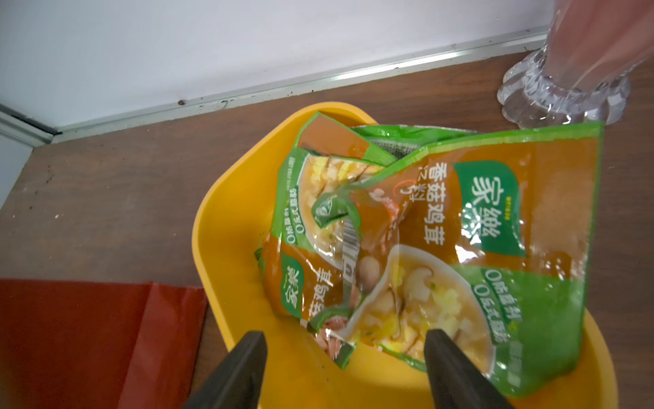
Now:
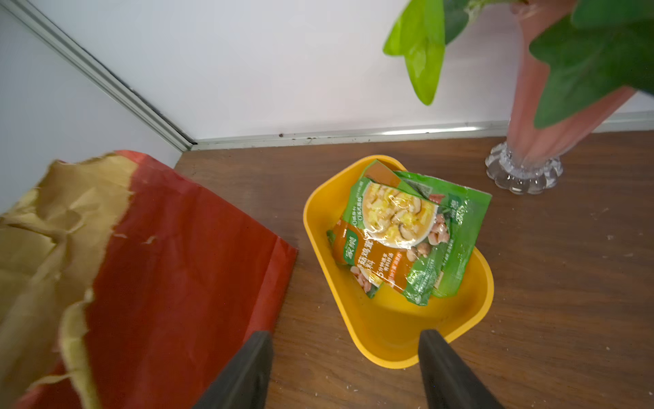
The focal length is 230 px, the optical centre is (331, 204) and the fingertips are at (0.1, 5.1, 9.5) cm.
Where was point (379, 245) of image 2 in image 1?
[345, 278]
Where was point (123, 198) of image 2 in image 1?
out of view
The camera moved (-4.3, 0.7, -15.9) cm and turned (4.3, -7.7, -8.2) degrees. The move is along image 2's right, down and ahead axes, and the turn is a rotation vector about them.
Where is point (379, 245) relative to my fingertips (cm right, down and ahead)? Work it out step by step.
Same point in image 1: (345, 278)
Lens distortion: small
Without the rotation = (345, 278) rotated by (-4.3, 7.7, 8.2) degrees = (365, 302)
Parallax in y = 302 − 245 = 57 px
Pixels from centre = 302 − 204 = 98 px
Depth = (focal length × move down − pixels from centre × move ahead) / parallax = (230 × 0.7 − 98 × (-15.9)) / 57 = (161 − (-1558.2)) / 57 = 1719.2 / 57 = 30.2 cm
Right of the camera ≈ 6.3 cm
Down from the camera ≈ 5.0 cm
Offset = (right, down, depth) − fingertips = (6.3, 5.0, 30.2) − (0.1, 5.1, 9.5) = (6.2, -0.1, 20.7) cm
Is that point where the fingertips would close? no
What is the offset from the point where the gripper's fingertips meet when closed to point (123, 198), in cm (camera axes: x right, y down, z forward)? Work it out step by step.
Same point in image 1: out of view, so can't triangulate
Depth ≈ 16.7 cm
Right of the camera = (x − centre x) × depth / focal length = (123 − 331) × 16.7 / 230 = -15.1 cm
Down from the camera = (y − centre y) × depth / focal length = (198 − 204) × 16.7 / 230 = -0.4 cm
Offset = (right, down, depth) − fingertips = (-15.1, -0.4, 16.7) − (0.1, 5.1, 9.5) = (-15.2, -5.5, 7.2) cm
Is that point where the fingertips would close? no
